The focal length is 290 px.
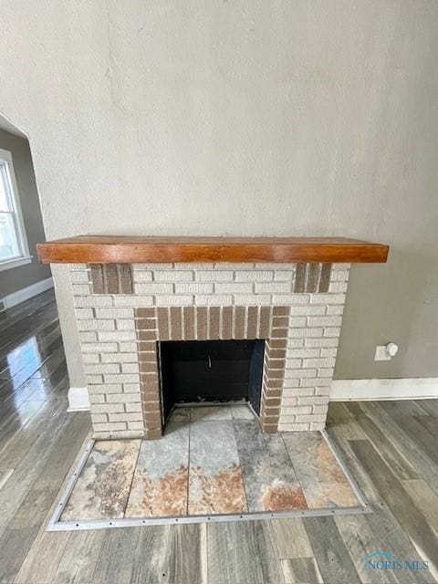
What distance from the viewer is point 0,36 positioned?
136 centimetres

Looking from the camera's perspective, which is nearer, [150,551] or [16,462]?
[150,551]

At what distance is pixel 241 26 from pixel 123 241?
3.87 feet

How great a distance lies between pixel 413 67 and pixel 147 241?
5.43 ft

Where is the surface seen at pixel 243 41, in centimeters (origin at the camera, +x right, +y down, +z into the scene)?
(12, -122, 140)

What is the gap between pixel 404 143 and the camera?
5.29 feet

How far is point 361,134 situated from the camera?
1.57 metres

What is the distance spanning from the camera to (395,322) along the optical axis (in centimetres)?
195

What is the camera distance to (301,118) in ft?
4.97

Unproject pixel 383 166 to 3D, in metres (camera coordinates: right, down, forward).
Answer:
(0.93, -0.71, 1.63)

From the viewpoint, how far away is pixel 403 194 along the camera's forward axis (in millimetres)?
1697

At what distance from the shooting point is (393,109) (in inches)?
61.1

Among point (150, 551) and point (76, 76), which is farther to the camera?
point (76, 76)

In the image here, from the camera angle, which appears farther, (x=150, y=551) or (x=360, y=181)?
(x=360, y=181)

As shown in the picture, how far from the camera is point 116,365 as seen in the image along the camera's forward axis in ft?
5.22

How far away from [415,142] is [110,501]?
2451 mm

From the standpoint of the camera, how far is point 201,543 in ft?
3.90

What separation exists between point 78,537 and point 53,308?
3464mm

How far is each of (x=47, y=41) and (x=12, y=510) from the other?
220cm

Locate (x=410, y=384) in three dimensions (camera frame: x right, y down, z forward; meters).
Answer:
(1.40, 0.68, 2.11)

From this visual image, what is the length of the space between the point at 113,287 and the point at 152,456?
96 centimetres
